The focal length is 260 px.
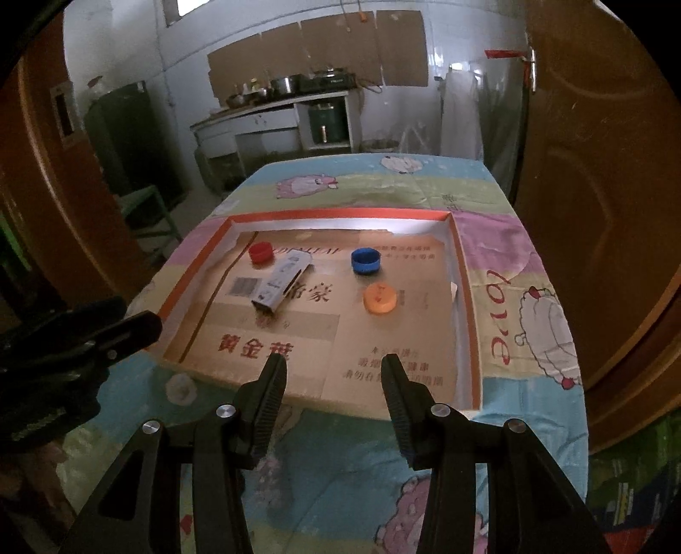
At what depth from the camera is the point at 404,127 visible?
1642 mm

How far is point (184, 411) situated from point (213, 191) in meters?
2.31

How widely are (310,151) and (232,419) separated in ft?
5.99

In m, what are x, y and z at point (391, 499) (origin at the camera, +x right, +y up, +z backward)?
(0.036, -0.134, -0.128)

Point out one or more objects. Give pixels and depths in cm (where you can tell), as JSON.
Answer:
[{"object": "slim white box", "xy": [280, 287], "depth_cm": 25.2}, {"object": "orange cap", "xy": [380, 299], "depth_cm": 22.5}, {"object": "red cap", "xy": [261, 253], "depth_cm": 29.9}, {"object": "shallow cardboard tray", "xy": [461, 272], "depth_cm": 22.3}, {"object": "green chair", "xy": [140, 200], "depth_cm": 115.1}, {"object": "clear cap", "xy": [181, 388]}]

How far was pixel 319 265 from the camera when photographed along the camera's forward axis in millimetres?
284

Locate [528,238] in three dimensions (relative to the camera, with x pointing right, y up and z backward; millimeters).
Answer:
(261, 73, -281)

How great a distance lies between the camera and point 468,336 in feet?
0.60

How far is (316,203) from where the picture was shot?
0.40m

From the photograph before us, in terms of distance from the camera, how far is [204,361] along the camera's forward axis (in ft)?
0.73

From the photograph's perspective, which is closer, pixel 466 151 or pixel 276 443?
pixel 276 443

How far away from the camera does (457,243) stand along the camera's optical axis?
24.3cm

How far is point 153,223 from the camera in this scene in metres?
1.96

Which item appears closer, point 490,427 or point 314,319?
point 490,427

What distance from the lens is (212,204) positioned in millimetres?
2071

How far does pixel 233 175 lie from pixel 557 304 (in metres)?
2.15

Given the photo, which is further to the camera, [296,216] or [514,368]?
[296,216]

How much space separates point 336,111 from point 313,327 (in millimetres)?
1646
